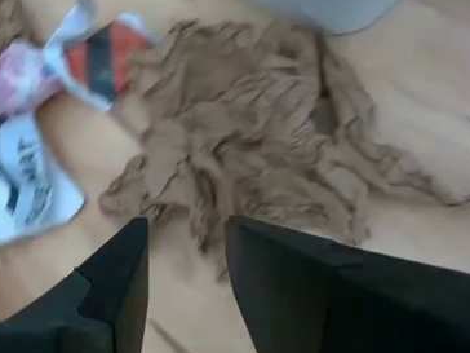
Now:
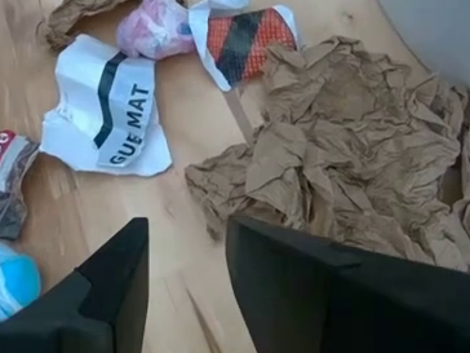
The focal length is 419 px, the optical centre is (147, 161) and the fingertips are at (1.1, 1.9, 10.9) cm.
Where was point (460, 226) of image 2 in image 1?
[351, 149]
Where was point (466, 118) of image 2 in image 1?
[319, 48]
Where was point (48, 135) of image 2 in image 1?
out of view
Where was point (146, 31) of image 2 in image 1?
[12, 88]
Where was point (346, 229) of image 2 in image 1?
[254, 194]
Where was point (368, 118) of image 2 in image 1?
[236, 84]
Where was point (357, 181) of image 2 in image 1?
[250, 145]
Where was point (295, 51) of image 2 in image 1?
[150, 50]
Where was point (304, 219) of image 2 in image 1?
[206, 205]
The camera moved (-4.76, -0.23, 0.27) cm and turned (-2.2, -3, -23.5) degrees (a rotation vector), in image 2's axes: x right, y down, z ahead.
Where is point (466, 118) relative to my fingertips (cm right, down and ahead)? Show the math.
Match in image 1: (319, 48)
Lens distortion: small
With the camera's turn undone = (319, 48) rotated by (2.2, 3, 23.5) degrees = (382, 113)
Disparity in x = 382 - 466 = -84 px
Pixels from centre = 382 - 147 = 235 px
Depth = (focal length * move right - pixels from centre * move ahead) / disparity = (419 * (-4.76) - 235 * 0.27) / (-84) = (-1994.44 - 63.45) / (-84) = -2057.89 / (-84) = 24.5 cm
Right of the camera: about 18.9 cm
Down from the camera: about -2.5 cm
Offset = (right, down, depth) - fingertips = (18.9, -2.5, 24.5) - (1.1, 1.9, 10.9) = (17.8, -4.4, 13.6) cm
Between the fingers? no
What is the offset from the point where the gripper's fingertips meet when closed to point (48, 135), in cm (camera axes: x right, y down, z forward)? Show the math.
Match in image 1: out of view, so can't triangulate
Estimated depth: about 29.1 cm
Right of the camera = (x - centre x) * depth / focal length = (48 - 147) * 29.1 / 419 = -6.9 cm
Down from the camera = (y - centre y) * depth / focal length = (135 - 161) * 29.1 / 419 = -1.8 cm
Offset = (right, down, depth) - fingertips = (-6.9, -1.8, 29.1) - (1.1, 1.9, 10.9) = (-8.0, -3.7, 18.2) cm
Between the fingers? no
